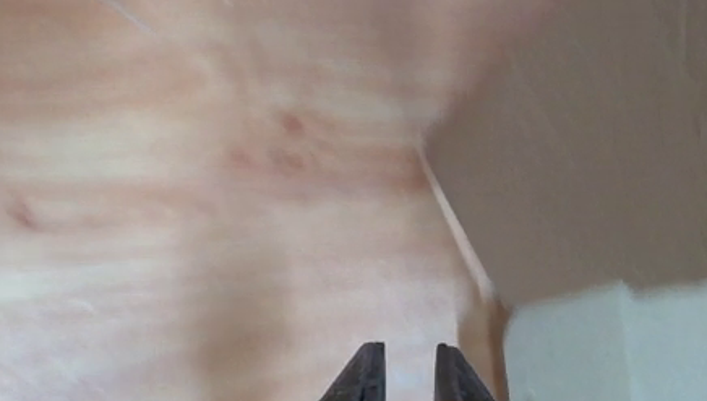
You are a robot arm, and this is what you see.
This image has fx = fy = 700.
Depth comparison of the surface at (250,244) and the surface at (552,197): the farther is the surface at (250,244).
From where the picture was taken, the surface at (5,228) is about 19.5 cm away.
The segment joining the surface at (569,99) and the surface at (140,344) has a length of 13.3 cm.
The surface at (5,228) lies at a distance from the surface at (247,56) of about 8.2 cm.
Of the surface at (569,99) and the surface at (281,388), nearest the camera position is the surface at (569,99).
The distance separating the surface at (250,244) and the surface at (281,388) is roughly 4.4 cm.
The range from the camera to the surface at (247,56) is 21.5 cm.
